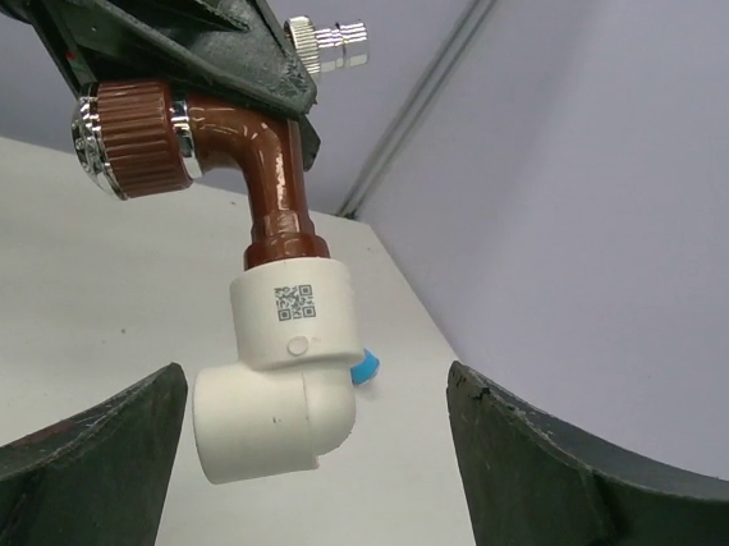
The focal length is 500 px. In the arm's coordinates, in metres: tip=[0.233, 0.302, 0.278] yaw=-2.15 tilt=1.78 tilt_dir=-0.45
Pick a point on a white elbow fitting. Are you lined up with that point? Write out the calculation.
White elbow fitting: pixel (274, 409)
Where the gripper would land if it went straight down: (317, 379)
Gap right in the picture ≈ -0.012 m
Gap up in the picture ≈ -0.016 m
Picture right, in the arm's axes = (cos(yaw), sin(yaw)) = (cos(-2.15), sin(-2.15)) = (-0.547, -0.837)
Picture up, in the arm's axes = (-sin(yaw), cos(yaw)) = (0.837, -0.547)
Move = gap right * picture right + gap up * picture up = -0.012 * (-0.547, -0.837) + (-0.016) * (0.837, -0.547) = (-0.007, 0.019) m
New position = tip + move = (0.233, 0.302) + (-0.007, 0.019) = (0.226, 0.321) m
Length of the move = sqrt((-0.007)^2 + 0.019^2) = 0.02025 m
Lined up (within 0.02 m)? 0.02025 >= 0.02, so no
